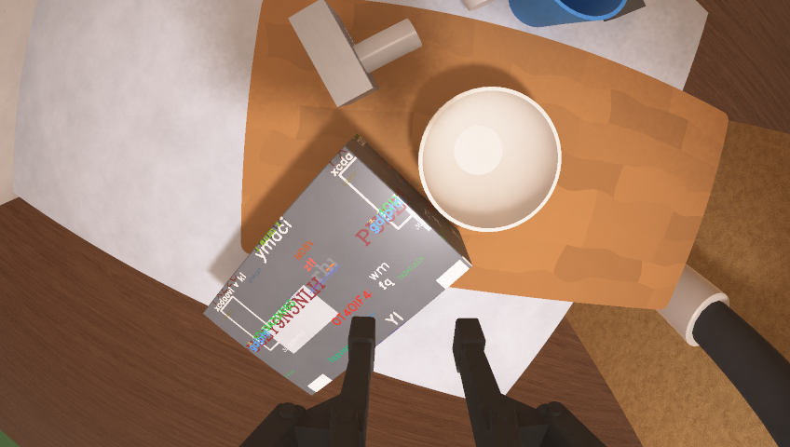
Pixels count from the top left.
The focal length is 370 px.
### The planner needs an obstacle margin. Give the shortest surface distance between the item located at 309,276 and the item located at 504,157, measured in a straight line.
0.4 in

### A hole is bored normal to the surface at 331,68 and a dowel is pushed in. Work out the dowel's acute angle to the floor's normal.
0 degrees

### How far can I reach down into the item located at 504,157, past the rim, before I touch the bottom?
2.2 in

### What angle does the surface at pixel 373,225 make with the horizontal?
0 degrees

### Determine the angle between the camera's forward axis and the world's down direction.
20 degrees

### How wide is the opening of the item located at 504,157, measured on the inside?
4.4 in

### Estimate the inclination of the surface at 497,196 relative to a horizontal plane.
52 degrees

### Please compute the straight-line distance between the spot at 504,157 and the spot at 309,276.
8.0 in

